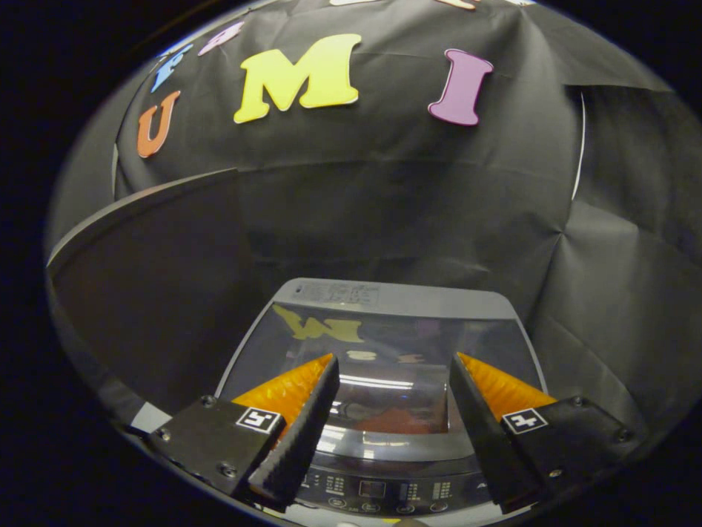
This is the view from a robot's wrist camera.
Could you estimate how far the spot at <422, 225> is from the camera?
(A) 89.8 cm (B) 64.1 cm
B
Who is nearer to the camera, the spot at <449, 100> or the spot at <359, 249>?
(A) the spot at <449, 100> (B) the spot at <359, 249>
A
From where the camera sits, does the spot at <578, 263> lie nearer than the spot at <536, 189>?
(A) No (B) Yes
B
